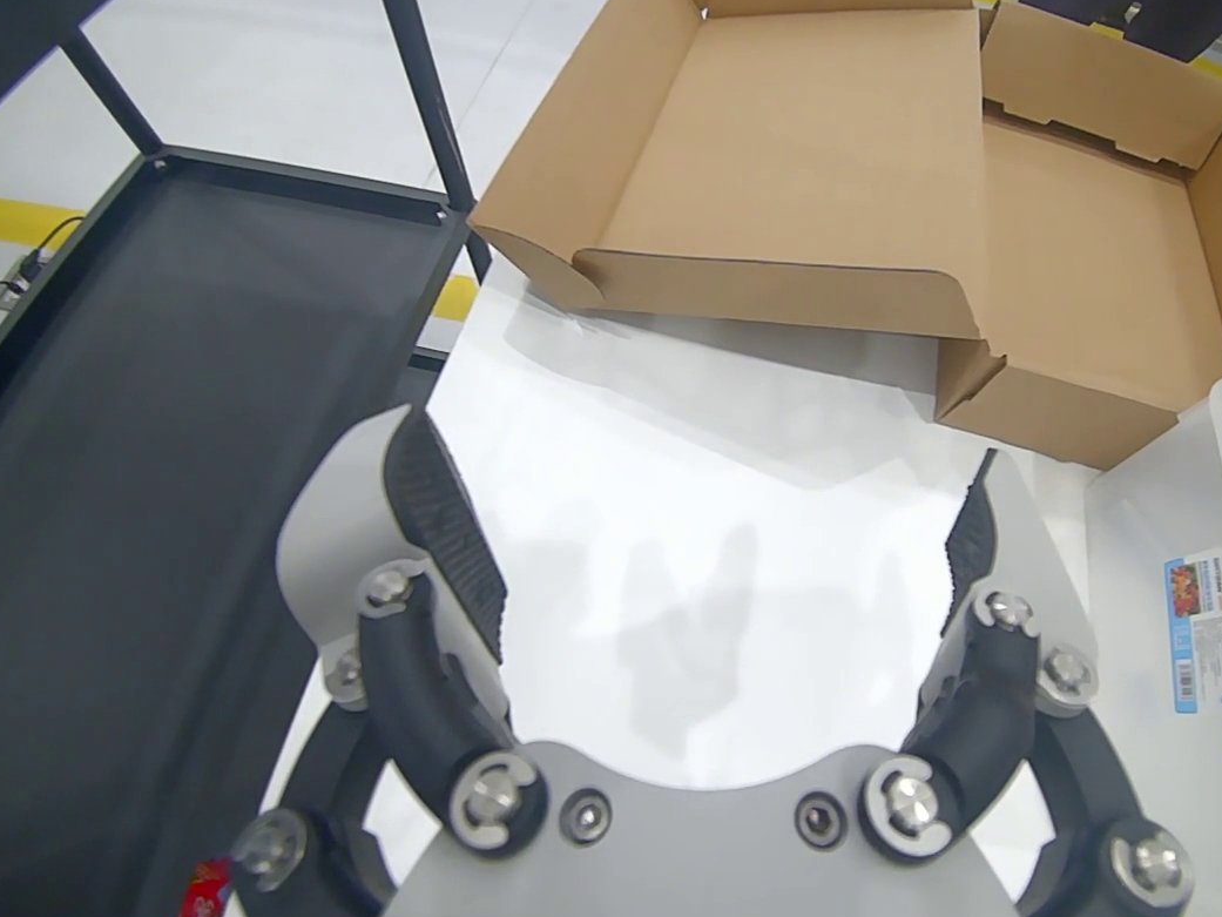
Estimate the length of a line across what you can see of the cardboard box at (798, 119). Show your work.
True size ≈ 24.5 cm
Opposite edges: (544, 102), (982, 133)
Apparent size = sqrt((982 - 544)^2 + (133 - 102)^2) = 439 px
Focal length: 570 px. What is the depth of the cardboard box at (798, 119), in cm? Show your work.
Distance from the camera = focal length * true size / apparent size = 570 * 24.5 / 439 = 31.8 cm
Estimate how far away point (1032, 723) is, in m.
0.074
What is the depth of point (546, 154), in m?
0.298
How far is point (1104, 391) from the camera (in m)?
0.242
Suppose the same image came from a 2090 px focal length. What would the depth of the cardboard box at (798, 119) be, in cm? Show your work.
Distance from the camera = focal length * true size / apparent size = 2090 * 24.5 / 439 = 116.6 cm
